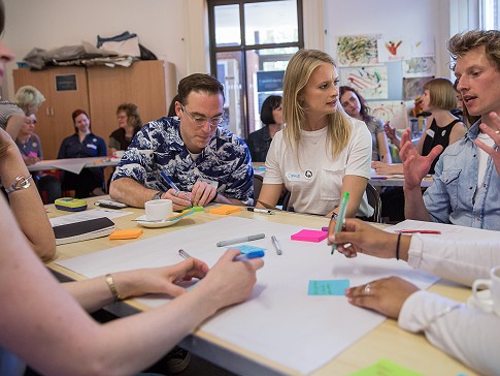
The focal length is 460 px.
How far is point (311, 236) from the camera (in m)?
1.407
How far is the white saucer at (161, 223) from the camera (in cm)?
164.4
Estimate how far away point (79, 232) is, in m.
1.566
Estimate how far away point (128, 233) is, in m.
1.529
